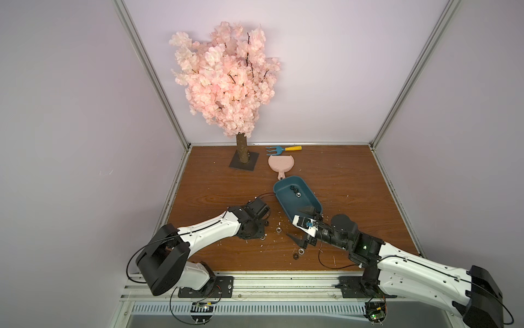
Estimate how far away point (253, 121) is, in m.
0.903
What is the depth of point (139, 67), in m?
0.860
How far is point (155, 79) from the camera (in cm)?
91.3
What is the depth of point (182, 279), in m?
0.525
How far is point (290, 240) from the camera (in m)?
0.861
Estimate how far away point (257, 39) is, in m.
0.636
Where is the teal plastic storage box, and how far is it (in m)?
(291, 192), 1.013 m
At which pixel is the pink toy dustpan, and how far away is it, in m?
(282, 164), 1.128 m
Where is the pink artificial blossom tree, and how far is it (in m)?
(226, 73), 0.655 m
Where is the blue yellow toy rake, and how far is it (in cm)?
(279, 150), 120.4 cm
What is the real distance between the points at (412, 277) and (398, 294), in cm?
15.3
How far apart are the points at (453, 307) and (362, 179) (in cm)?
65.1
